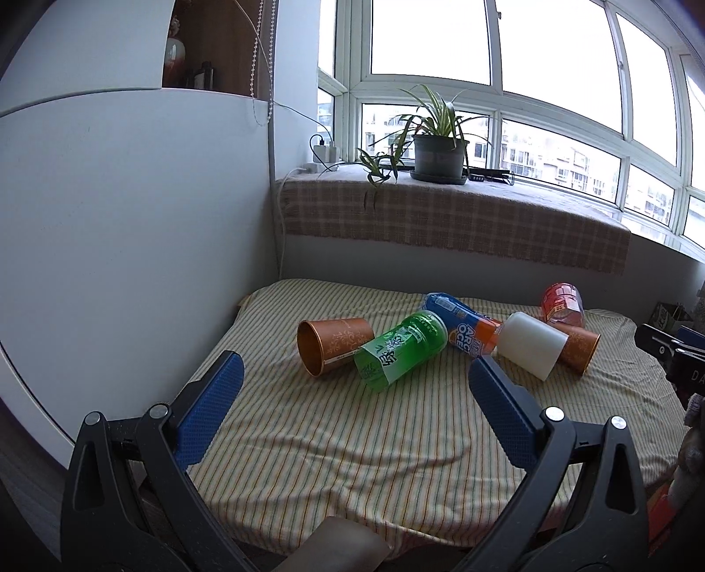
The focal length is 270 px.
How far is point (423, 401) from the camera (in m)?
0.296
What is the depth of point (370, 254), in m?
0.615
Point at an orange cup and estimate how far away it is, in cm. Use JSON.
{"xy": [329, 344], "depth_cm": 30.5}
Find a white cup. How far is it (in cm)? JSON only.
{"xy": [529, 342], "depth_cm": 30.2}
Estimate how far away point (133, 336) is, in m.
0.275
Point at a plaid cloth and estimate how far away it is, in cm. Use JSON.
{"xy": [520, 221], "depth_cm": 50.5}
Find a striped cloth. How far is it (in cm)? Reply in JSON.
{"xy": [410, 461], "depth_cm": 22.0}
